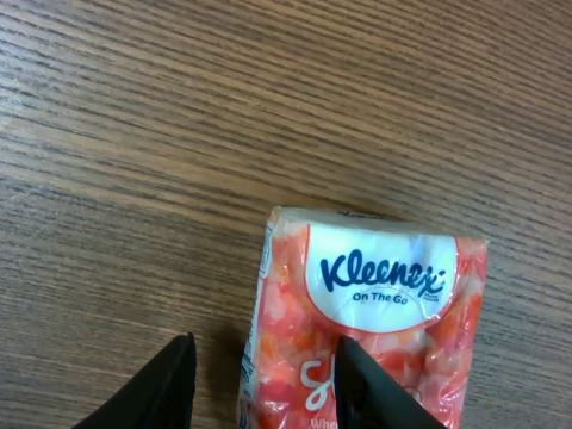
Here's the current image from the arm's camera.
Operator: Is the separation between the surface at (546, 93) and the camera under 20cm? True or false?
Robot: True
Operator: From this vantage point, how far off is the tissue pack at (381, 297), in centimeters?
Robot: About 9.2cm from the camera.
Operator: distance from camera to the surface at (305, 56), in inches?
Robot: That's 4.3in.
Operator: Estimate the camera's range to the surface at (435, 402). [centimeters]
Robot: Somewhere near 10.0cm.
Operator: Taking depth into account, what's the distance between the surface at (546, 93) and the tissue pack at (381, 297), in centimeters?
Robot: Estimated: 9.1cm.
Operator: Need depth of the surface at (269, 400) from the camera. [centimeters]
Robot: 9.1cm or so.
